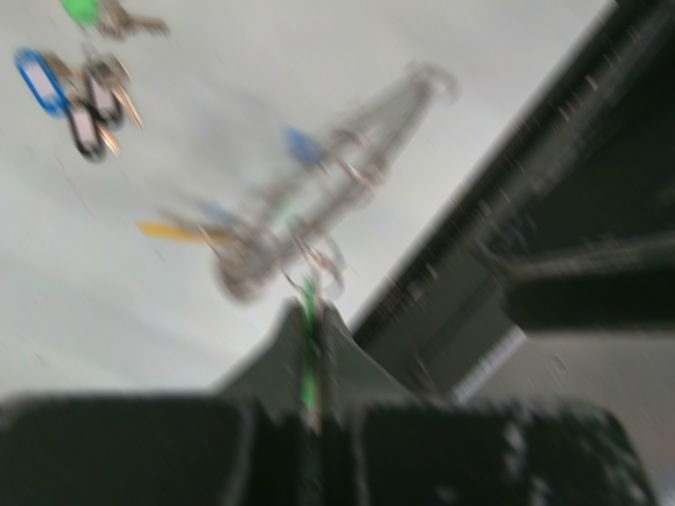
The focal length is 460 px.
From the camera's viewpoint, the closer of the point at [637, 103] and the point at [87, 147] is the point at [637, 103].
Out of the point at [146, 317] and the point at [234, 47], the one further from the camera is the point at [146, 317].
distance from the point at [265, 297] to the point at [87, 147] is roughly 205mm
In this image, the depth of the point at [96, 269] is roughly 413mm.
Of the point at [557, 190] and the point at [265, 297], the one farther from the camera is the point at [265, 297].
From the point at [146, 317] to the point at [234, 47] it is 262mm.
